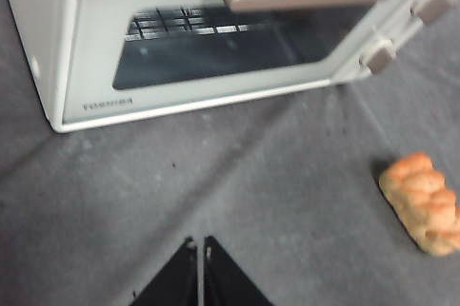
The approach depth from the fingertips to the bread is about 0.250 meters.
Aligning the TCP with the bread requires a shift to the right.
